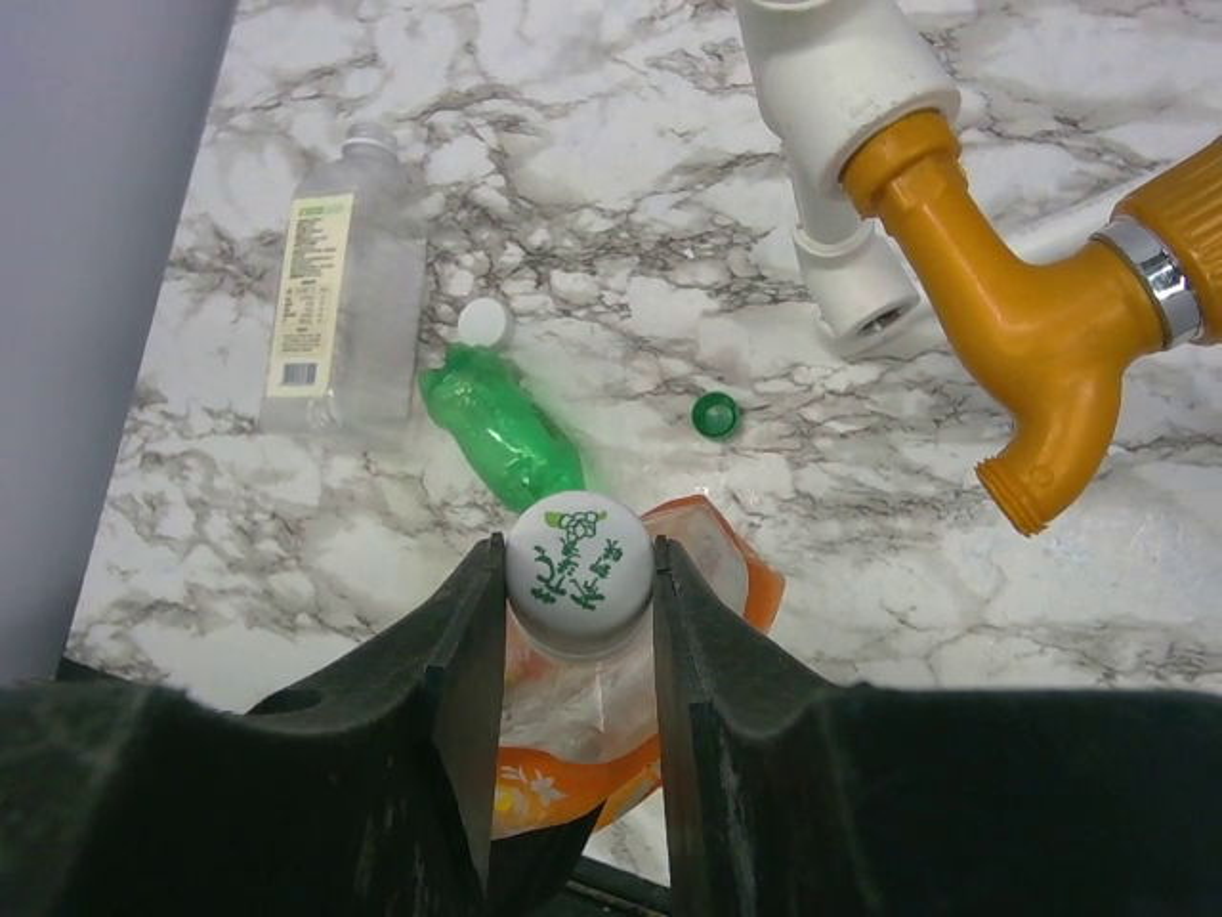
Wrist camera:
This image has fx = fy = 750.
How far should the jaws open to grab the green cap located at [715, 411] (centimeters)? 3.0
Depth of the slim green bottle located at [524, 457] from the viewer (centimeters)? 46.6
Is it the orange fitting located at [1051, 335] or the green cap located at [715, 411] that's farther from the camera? green cap
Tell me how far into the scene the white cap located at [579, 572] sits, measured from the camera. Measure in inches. 5.5
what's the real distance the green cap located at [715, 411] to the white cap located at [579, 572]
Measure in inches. 13.7
